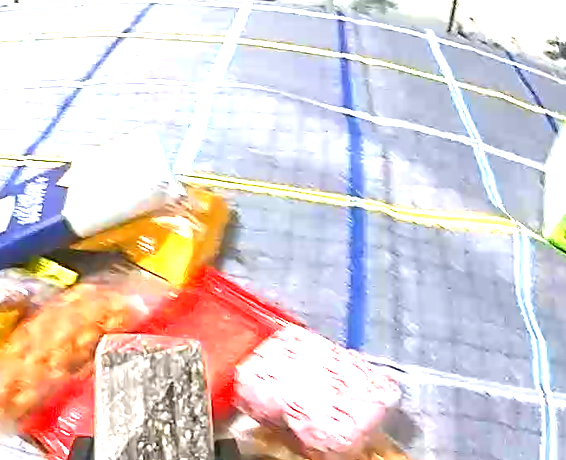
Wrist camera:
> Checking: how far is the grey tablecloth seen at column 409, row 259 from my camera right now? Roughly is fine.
267 mm
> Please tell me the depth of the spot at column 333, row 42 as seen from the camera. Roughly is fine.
474 mm
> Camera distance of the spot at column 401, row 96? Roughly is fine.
406 mm
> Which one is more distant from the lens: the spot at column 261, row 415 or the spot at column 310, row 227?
the spot at column 310, row 227
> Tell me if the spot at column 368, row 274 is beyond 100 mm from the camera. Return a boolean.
true
